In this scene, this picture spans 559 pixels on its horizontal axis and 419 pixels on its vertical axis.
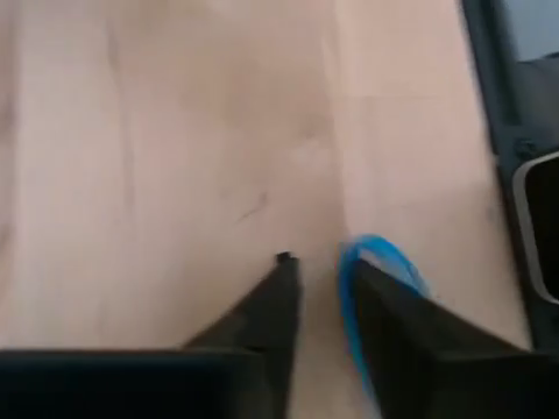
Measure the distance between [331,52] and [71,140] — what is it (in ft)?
0.222

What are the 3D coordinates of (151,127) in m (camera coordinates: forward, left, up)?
(0.091, 0.031, 0.020)

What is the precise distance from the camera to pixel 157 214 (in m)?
0.087

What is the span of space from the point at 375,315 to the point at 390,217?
0.084ft

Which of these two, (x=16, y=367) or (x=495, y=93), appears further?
(x=495, y=93)

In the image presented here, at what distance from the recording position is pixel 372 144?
0.097m

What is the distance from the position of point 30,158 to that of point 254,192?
0.170 feet

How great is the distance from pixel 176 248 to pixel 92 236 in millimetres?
19

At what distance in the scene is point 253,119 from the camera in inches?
3.65

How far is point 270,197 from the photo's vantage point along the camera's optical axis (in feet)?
0.299

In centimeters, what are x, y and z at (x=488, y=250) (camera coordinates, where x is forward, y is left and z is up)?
(9.4, -5.4, -1.1)

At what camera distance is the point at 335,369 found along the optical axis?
8.5cm

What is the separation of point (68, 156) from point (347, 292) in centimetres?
7.3

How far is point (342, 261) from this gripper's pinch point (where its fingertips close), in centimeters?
2.0

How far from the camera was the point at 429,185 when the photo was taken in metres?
0.097

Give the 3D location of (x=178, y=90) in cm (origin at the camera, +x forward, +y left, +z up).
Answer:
(9.2, 2.4, 2.9)

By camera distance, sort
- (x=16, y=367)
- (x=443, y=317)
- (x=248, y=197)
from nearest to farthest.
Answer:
(x=16, y=367) < (x=443, y=317) < (x=248, y=197)

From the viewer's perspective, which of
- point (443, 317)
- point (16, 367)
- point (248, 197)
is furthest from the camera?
point (248, 197)

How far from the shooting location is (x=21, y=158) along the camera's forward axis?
0.087 m

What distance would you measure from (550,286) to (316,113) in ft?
0.254

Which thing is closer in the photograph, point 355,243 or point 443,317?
point 443,317

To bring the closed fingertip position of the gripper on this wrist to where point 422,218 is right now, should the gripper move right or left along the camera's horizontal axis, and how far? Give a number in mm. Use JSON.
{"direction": "right", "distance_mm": 23}

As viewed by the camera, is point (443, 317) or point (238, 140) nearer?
point (443, 317)

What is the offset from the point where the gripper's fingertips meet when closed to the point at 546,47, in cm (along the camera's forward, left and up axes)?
(0.1, -6.7, 6.9)

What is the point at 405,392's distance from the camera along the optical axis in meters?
0.066

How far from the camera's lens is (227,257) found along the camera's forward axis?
0.088 meters
